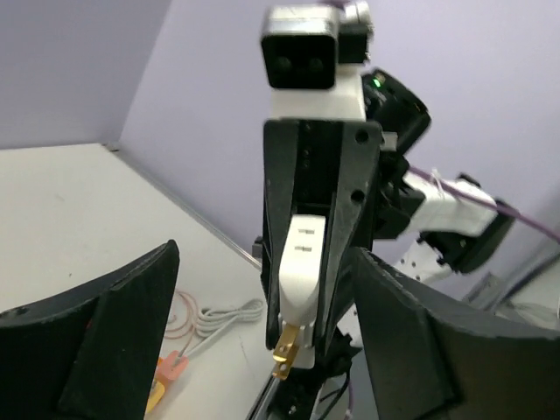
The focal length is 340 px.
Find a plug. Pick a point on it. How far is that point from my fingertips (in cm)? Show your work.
Where the fingertips would meet: at (265, 253), depth ~ 14.9 cm
Plug: at (302, 263), depth ~ 14.6 cm
Ahead = object depth - fingertip depth = 14.6 - 14.9 = -0.3 cm
Right of the fingertips ~ 1.6 cm
Down from the fingertips ~ 0.4 cm
Distance = sqrt(ahead**2 + right**2 + down**2) = sqrt((-0.3)**2 + 1.6**2 + 0.4**2) = 1.7 cm
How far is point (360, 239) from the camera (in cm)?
18.1
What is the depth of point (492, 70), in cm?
66.3
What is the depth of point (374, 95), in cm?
26.2
